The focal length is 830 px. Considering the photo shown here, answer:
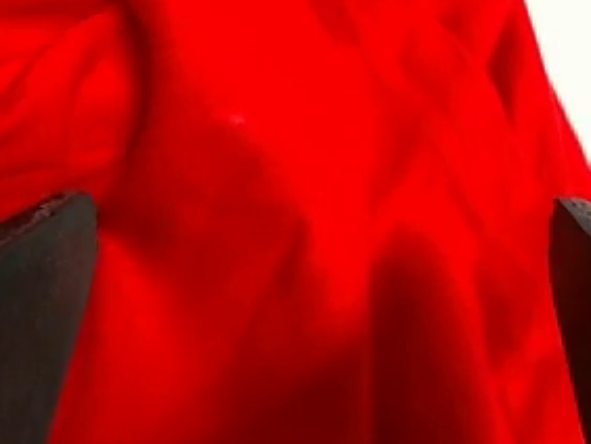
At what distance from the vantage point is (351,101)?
0.198 metres

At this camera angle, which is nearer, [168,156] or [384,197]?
[168,156]

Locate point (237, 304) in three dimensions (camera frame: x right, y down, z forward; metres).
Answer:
(-0.011, 0.016, 0.171)

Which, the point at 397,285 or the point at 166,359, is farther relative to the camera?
the point at 397,285

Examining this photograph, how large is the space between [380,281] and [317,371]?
1.10 inches

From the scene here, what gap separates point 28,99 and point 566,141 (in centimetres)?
15.2

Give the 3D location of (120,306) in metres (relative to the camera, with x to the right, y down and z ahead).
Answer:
(-0.033, 0.016, 0.162)

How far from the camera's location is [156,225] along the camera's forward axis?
0.168 meters

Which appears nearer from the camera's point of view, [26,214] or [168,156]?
[26,214]

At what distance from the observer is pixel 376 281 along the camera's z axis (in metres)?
0.191

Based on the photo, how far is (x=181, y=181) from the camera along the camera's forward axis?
170 mm

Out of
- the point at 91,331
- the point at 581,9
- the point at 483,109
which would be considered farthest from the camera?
the point at 581,9

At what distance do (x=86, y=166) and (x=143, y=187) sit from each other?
1.2cm

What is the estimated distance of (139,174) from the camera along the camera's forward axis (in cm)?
16.8

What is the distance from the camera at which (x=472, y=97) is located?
8.38 inches

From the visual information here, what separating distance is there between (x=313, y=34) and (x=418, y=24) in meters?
0.032

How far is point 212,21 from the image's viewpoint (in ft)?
0.584

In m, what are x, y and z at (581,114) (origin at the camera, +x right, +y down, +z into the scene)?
(0.088, -0.033, 0.247)

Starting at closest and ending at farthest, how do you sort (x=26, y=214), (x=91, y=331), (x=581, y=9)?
(x=26, y=214) → (x=91, y=331) → (x=581, y=9)

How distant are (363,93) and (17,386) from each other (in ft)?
0.359

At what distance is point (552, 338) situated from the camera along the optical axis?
0.217 m

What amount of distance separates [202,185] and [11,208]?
3.7 centimetres

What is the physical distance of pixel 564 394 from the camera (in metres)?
0.216
